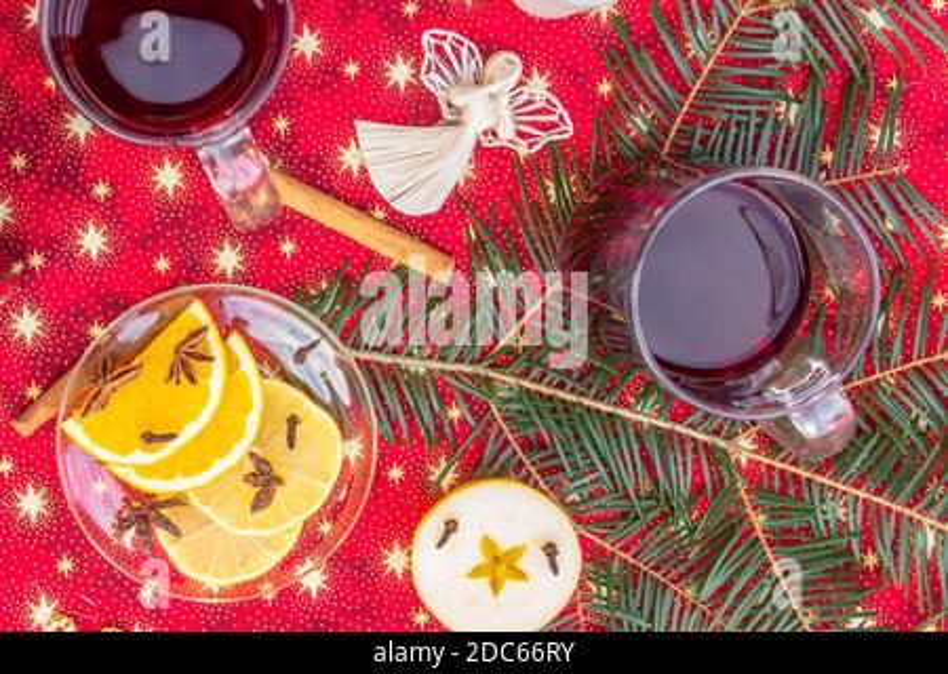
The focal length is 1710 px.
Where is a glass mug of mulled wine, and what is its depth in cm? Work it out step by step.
Position in the image: (734, 291)
Edges: (590, 199), (847, 371)
Size in pixels = sqrt((847 - 590)**2 + (371 - 199)**2) = 309 px
Real size ~ 11.7 cm
Distance from the camera = focal length * real size / size in pixels = 1710 * 11.7 / 309 = 64.7 cm
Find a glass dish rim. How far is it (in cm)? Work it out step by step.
Position in the image: (184, 291)
Edges: (57, 451), (369, 392)
Size in pixels = sqrt((369 - 57)**2 + (451 - 392)**2) = 318 px
Real size ~ 12.5 cm
Distance from the camera = focal length * real size / size in pixels = 1710 * 12.5 / 318 = 67.2 cm
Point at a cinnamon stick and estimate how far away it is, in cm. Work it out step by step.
Position in the image: (363, 228)
Edges: (272, 173), (451, 272)
Size in pixels = sqrt((451 - 272)**2 + (272 - 173)**2) = 205 px
Real size ~ 8.0 cm
Distance from the camera = focal length * real size / size in pixels = 1710 * 8.0 / 205 = 66.7 cm
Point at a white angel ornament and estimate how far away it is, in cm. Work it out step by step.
Position in the image: (462, 125)
Edges: (373, 182), (521, 76)
Size in pixels = sqrt((521 - 373)**2 + (182 - 76)**2) = 182 px
Real size ~ 7.1 cm
Distance from the camera = focal length * real size / size in pixels = 1710 * 7.1 / 182 = 66.7 cm
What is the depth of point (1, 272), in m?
0.652
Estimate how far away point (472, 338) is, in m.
0.673
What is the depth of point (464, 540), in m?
0.688
